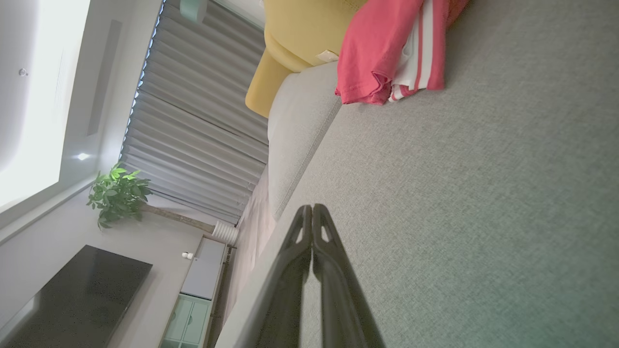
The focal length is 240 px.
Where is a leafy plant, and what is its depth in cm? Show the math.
Pixel: (119, 191)
Edge pixels: (106, 227), (127, 174)
Size in the image = sqrt((127 - 106)^2 + (227 - 174)^2) = 57 px
True size ≈ 75.1 cm
Depth = focal length * true size / size in the image = 240 * 75.1 / 57 = 316.2 cm
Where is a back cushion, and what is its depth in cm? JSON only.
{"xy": [302, 133], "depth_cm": 73.0}
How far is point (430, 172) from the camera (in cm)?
18.0
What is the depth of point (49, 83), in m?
2.275
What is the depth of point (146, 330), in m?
2.216
